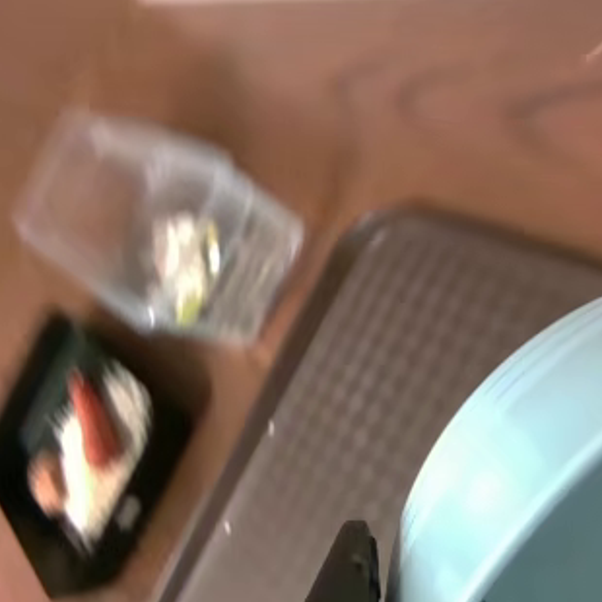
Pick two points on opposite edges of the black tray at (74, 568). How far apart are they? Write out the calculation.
Real size ≈ 19.5 cm
Edges: (27, 558), (127, 358)
Size in pixels = √((127 − 27)² + (558 − 358)²) = 224 px
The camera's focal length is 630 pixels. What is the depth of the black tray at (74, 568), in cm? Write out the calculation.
Depth = focal length × real size ÷ size in pixels = 630 × 19.5 ÷ 224 = 54.8 cm
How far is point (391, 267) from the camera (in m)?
0.446
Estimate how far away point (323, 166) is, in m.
0.526
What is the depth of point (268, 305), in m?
0.502
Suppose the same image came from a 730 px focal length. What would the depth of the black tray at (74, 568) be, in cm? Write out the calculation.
Depth = focal length × real size ÷ size in pixels = 730 × 19.5 ÷ 224 = 63.5 cm
